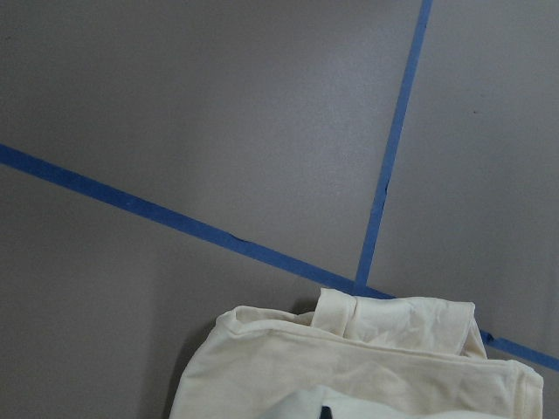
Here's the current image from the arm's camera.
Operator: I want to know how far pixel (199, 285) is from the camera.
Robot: ~24.3 centimeters
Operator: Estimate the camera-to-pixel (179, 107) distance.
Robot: ~25.7 centimeters
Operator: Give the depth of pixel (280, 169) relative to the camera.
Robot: ~27.6 centimeters
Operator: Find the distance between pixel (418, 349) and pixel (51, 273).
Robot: ~23.5 centimeters
